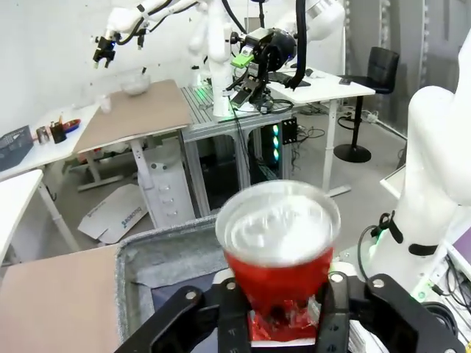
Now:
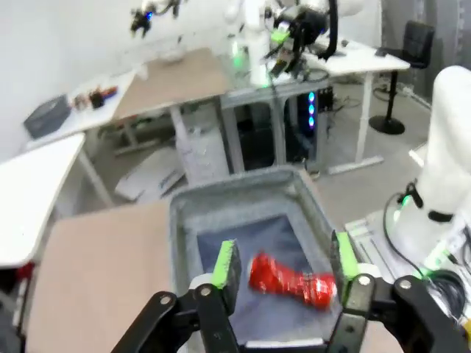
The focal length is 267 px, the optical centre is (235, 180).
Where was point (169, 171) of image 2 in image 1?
[133, 209]
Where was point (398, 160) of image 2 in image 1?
[365, 189]
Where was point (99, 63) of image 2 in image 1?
[64, 95]
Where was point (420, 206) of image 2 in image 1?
[400, 240]
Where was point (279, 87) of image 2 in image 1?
[242, 119]
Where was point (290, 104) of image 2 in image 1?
[254, 137]
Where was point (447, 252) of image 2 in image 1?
[430, 283]
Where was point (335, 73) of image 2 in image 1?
[299, 103]
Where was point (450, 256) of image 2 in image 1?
[433, 287]
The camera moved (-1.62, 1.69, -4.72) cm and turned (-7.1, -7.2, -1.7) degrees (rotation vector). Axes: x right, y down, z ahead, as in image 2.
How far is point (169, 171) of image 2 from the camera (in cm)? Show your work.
In image 1: (133, 209)
Lens distortion: too large to triangulate
Depth by eye ≈ 195.7 cm
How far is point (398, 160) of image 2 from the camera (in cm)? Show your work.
In image 1: (365, 189)
Lens distortion: too large to triangulate
Depth by eye ≈ 176.8 cm
